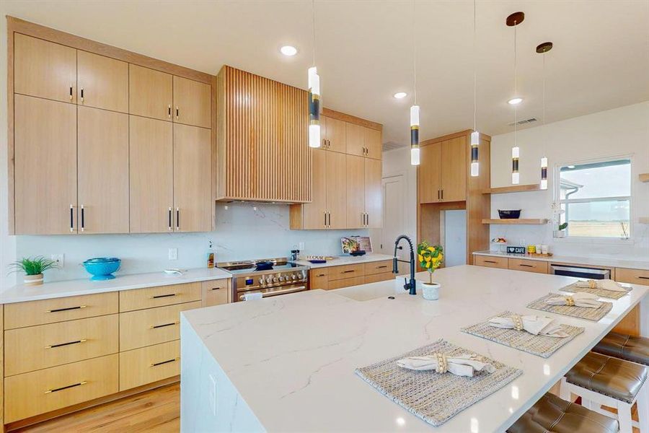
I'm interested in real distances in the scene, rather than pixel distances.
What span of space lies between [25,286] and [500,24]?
409 centimetres

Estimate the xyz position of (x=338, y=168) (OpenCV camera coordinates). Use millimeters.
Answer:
(191, -653, 4043)

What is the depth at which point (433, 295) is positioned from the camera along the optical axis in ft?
6.18

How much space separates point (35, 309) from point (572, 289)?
12.4 ft

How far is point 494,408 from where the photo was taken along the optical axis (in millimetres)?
791

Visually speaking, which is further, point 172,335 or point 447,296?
point 172,335

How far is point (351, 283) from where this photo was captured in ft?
12.2

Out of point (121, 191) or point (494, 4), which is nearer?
point (494, 4)

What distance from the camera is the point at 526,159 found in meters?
4.60

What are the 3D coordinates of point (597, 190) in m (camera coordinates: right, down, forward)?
(3.69, -0.36, 4.02)

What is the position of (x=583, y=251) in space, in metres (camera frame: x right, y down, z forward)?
(3.52, 0.48, 4.04)

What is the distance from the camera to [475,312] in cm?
164

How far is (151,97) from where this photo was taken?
2.72m

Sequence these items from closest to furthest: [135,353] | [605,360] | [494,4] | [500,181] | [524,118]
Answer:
1. [605,360]
2. [494,4]
3. [135,353]
4. [524,118]
5. [500,181]

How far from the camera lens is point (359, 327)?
138 cm

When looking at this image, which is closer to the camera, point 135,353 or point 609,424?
point 609,424

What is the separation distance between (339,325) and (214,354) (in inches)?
22.4

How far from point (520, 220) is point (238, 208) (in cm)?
400

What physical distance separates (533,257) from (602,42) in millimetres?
2725

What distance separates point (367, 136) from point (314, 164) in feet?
3.49

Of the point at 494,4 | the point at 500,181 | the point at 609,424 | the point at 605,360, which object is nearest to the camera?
the point at 609,424

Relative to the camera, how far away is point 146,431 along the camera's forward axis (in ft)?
6.66

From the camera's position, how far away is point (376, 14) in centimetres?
209
